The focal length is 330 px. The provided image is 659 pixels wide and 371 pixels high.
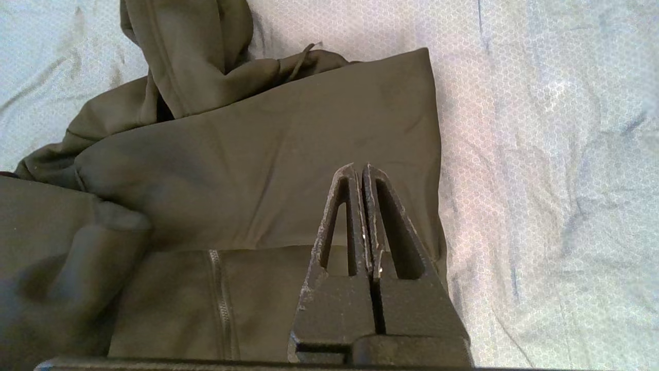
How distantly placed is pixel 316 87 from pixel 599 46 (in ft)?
1.004

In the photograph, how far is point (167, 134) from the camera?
0.362 metres

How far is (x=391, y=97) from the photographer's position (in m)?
0.345

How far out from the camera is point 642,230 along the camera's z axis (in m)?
0.339

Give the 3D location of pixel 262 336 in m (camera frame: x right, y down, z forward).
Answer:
(-0.079, 0.173, 0.380)

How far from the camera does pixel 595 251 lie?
0.346m

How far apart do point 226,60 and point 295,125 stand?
10.7cm

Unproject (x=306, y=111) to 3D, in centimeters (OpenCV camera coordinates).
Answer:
(-2.7, -8.1, 35.7)

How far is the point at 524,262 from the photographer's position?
354 millimetres

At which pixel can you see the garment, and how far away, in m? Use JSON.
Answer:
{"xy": [258, 155], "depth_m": 0.376}

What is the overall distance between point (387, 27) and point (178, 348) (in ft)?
1.515

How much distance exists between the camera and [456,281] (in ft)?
1.178

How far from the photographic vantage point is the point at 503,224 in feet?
1.180

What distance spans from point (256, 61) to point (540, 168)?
33.1 cm

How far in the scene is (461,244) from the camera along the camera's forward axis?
1.192ft
